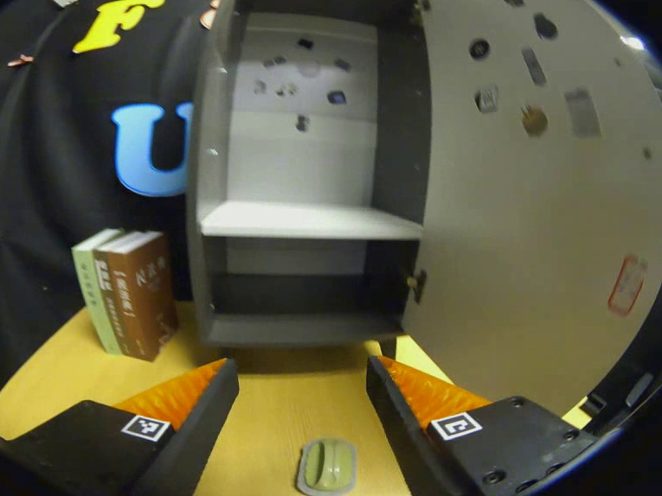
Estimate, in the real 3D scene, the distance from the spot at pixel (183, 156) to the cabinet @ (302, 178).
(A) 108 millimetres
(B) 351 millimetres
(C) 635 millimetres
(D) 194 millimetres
(B) 351 millimetres
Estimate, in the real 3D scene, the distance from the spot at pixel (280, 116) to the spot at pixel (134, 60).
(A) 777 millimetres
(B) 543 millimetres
(B) 543 millimetres
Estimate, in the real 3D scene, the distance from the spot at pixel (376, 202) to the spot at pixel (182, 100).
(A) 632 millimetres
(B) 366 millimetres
(A) 632 millimetres
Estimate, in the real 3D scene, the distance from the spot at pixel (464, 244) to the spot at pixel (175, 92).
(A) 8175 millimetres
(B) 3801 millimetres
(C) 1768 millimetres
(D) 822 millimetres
(D) 822 millimetres
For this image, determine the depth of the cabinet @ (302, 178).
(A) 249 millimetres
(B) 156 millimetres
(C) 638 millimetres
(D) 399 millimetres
(C) 638 millimetres
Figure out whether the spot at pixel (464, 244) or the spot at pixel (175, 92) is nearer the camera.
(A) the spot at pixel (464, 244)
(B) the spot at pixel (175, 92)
(A) the spot at pixel (464, 244)
